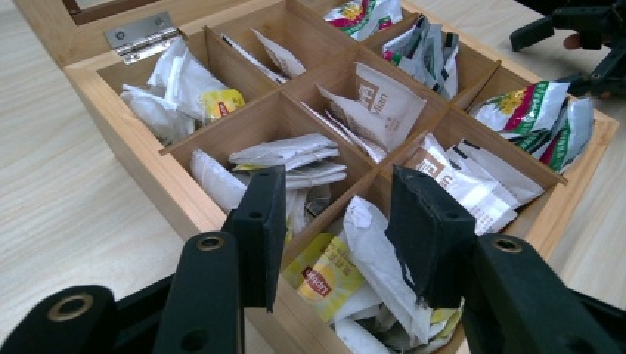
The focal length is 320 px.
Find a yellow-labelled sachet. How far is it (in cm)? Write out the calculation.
Pixel: (322, 275)
Opposite edges: (303, 252), (349, 296)
Size in pixels = sqrt((349 - 303)^2 + (296 - 252)^2) = 64 px
Actual size: about 2.7 cm
Distance from the camera = focal length * actual size / size in pixels = 320 * 2.7 / 64 = 13.5 cm
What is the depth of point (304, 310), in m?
0.114
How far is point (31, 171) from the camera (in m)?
0.211
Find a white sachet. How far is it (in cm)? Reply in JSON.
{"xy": [217, 182], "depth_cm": 14.3}
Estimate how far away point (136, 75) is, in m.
0.182
